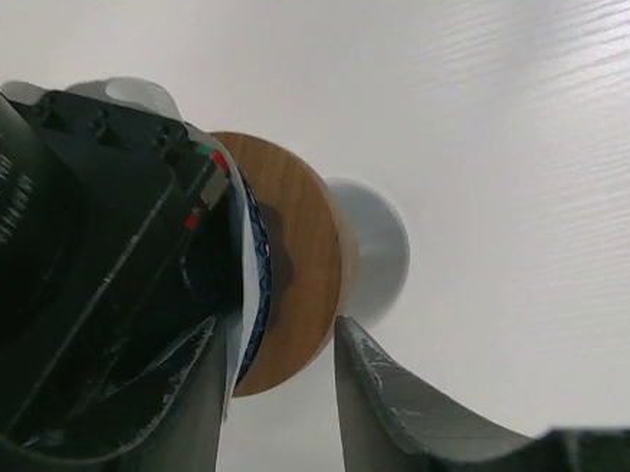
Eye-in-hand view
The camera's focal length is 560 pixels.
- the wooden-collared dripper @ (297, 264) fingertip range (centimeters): 4.5
